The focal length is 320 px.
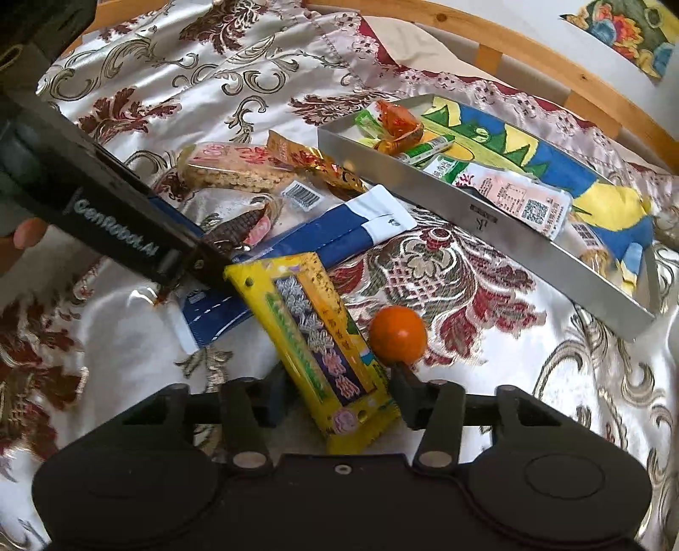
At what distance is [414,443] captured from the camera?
0.466 feet

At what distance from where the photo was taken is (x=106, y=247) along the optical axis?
79 millimetres

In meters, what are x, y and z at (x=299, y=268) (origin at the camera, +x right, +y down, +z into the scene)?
(-0.023, -0.012, 0.162)

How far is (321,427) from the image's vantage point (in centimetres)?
13.5

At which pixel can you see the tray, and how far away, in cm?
(475, 212), 22.6 cm

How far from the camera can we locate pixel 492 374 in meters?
0.166

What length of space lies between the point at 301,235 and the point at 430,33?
559 millimetres

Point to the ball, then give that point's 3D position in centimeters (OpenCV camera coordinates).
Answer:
(398, 335), at (2.7, 2.1, 15.4)

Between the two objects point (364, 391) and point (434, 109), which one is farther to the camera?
point (434, 109)

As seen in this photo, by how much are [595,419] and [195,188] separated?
1.048 feet

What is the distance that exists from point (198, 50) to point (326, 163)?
0.353 metres

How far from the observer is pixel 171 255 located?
0.099m

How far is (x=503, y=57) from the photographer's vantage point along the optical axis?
0.408m

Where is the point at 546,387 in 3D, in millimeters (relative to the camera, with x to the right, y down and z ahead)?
(121, 57, 156)

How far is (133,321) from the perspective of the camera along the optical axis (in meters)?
0.162

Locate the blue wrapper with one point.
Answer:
(331,237)

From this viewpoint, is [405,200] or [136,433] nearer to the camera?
[136,433]

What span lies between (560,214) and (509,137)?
0.214 metres

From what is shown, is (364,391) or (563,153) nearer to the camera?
(364,391)

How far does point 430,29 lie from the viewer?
43.8cm
